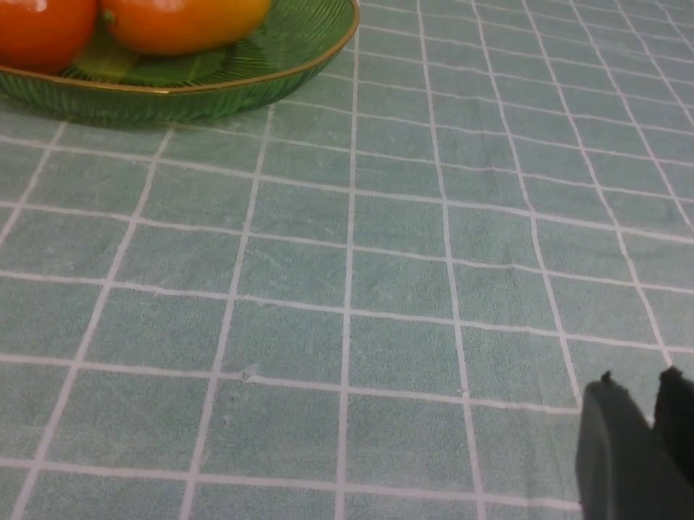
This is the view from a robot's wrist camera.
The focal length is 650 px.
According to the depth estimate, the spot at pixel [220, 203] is 31 centimeters from the camera.
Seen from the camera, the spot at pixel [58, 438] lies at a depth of 22 centimeters.
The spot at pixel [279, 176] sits 33 centimeters from the camera.
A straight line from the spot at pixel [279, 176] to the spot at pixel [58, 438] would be 16 centimeters long.
